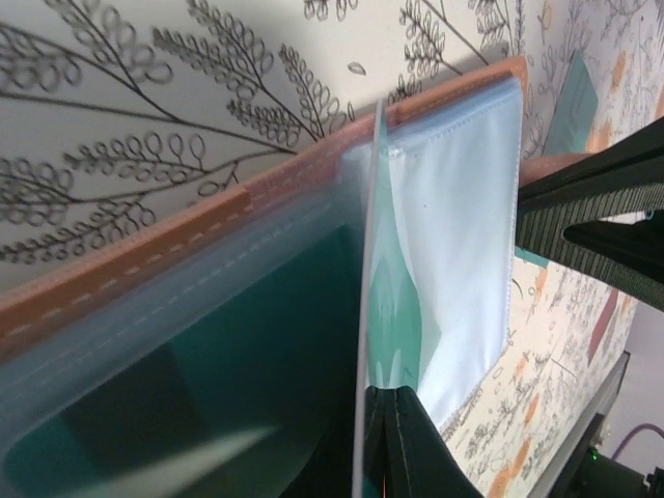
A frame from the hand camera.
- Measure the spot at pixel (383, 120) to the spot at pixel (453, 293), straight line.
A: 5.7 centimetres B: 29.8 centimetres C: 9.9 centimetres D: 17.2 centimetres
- A
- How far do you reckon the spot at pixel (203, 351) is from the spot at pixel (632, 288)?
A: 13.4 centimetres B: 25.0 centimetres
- A
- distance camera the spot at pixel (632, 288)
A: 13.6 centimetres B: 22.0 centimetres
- A
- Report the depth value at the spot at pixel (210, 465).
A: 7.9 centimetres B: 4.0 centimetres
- A
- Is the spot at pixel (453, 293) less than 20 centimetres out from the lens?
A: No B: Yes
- B
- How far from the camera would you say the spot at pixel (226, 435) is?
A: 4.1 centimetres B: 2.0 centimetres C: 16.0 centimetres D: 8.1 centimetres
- D
